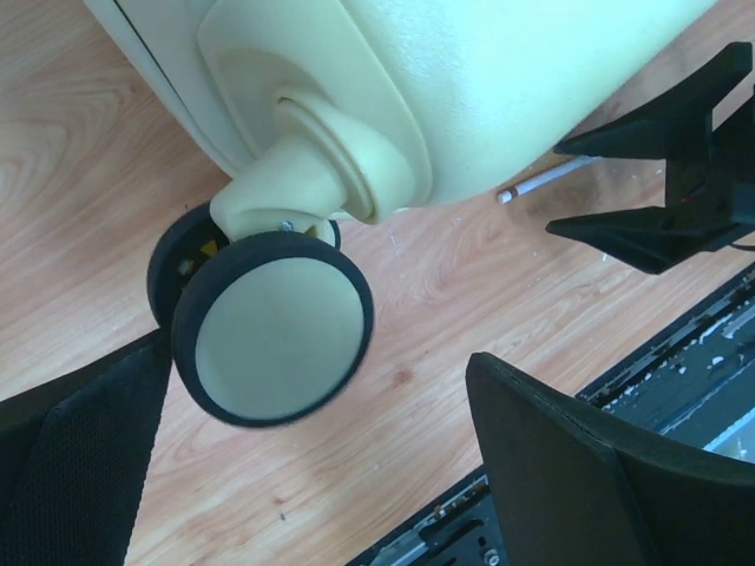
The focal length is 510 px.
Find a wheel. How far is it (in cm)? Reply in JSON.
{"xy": [275, 309], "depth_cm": 12.8}
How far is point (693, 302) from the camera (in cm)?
46.4
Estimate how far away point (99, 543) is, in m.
0.12
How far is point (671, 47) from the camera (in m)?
0.40
